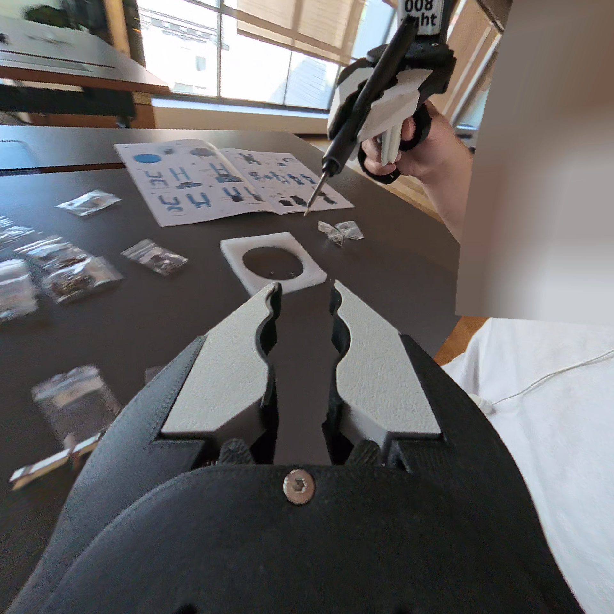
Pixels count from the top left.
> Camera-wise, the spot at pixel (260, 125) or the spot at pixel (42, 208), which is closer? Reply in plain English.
It looks like the spot at pixel (42, 208) is nearer.
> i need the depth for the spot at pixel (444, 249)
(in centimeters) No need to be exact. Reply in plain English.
58 cm.
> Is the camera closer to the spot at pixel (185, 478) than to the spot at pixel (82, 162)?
yes
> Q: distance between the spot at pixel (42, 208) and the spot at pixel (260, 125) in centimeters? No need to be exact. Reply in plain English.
That's roughly 437 cm.
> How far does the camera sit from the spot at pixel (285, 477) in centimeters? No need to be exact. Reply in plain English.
It's 5 cm away.
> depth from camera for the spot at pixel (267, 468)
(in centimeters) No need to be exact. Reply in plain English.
The spot at pixel (267, 468) sits about 5 cm away.
